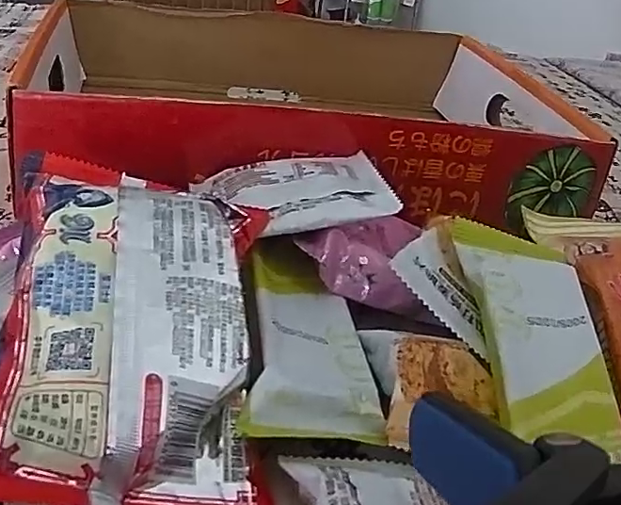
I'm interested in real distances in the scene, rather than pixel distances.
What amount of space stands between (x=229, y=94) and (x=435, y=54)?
172 mm

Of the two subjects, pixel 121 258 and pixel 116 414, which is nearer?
pixel 116 414

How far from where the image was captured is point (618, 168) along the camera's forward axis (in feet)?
1.826

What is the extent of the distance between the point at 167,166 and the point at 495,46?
5.231 feet

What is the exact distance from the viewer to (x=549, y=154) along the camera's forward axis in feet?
1.185

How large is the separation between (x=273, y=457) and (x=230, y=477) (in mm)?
23

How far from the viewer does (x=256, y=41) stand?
52.0 centimetres

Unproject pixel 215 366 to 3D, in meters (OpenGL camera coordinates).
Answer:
(-0.028, -0.034, -0.207)

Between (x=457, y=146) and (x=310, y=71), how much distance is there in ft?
0.745

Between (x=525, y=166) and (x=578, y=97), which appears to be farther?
(x=578, y=97)

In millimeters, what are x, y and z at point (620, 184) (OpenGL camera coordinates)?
(251, 51, -525)

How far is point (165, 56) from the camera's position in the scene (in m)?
0.510

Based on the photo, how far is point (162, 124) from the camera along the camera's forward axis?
0.307 meters

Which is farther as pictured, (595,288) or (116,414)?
(595,288)

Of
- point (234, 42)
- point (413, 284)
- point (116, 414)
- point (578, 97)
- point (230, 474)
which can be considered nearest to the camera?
point (116, 414)

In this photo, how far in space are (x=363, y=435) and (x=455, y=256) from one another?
3.98 inches

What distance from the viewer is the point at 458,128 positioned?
0.340 meters

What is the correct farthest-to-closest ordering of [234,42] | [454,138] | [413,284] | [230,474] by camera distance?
[234,42] → [454,138] → [413,284] → [230,474]

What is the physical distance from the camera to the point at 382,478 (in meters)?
0.195

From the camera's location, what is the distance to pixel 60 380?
7.23 inches

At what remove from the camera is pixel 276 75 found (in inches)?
21.19

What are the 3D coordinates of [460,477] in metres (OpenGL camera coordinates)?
(0.028, -0.040, -0.120)

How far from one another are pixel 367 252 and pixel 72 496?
0.157 meters
